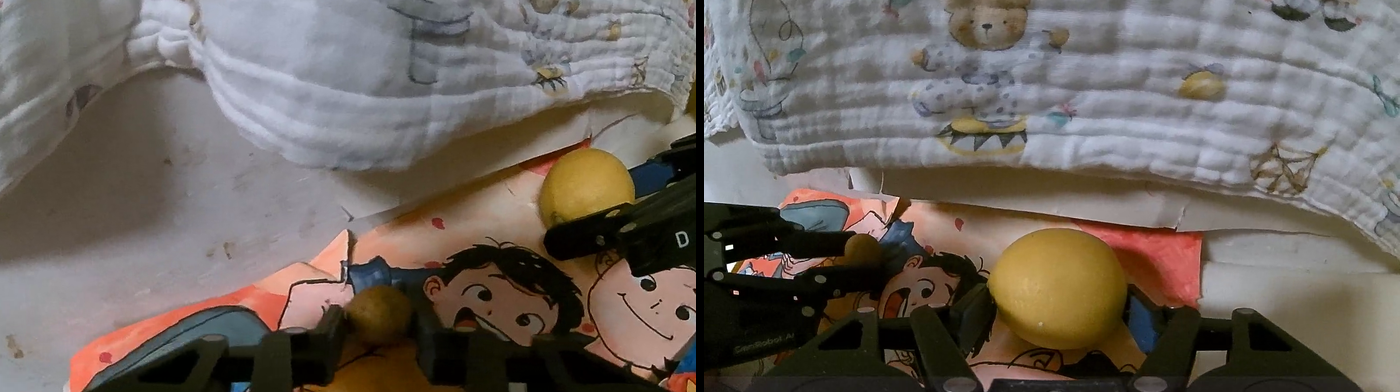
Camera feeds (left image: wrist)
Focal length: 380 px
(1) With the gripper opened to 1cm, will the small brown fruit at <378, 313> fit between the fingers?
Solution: no
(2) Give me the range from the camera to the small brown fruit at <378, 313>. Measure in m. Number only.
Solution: 0.148
